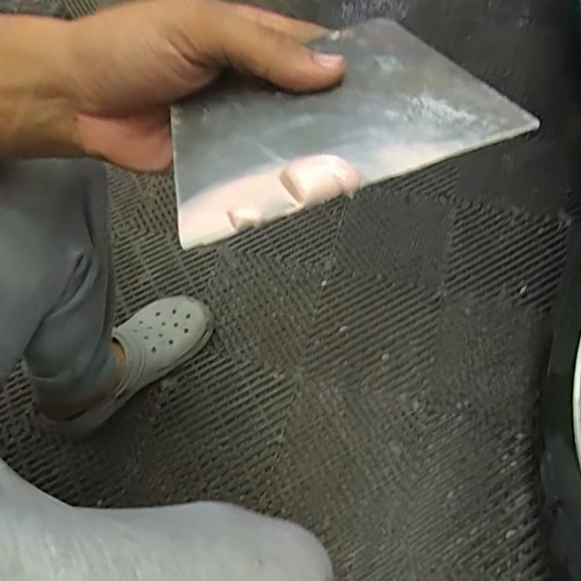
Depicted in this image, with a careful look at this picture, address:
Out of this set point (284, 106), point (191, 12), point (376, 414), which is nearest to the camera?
point (191, 12)

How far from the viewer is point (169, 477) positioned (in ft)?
2.33

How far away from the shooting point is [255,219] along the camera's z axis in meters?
0.18

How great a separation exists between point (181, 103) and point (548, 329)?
697 millimetres

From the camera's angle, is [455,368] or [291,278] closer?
[455,368]

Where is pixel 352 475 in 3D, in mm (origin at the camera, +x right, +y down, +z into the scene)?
(90, 269, 701)

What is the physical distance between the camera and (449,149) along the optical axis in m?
0.19

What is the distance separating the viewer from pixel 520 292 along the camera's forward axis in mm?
827

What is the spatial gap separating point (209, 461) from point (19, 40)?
61.5cm

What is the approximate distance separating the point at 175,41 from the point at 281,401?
625 millimetres

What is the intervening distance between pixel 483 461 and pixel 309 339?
31.7cm

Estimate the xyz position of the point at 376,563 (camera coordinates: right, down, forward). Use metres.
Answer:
(0.114, 0.365, 0.643)

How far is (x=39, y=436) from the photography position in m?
0.74

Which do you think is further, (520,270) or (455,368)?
(520,270)

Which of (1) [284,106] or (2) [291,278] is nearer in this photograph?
(1) [284,106]

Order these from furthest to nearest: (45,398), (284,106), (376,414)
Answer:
1. (376,414)
2. (45,398)
3. (284,106)

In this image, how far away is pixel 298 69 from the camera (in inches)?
8.27

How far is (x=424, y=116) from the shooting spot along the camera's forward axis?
20.1 cm

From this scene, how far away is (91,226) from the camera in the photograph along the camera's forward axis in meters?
0.41

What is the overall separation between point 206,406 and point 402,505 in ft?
1.05

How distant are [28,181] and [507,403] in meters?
0.70

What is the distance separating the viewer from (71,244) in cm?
38.6

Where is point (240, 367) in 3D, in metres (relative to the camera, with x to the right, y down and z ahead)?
(-0.083, 0.126, 0.791)
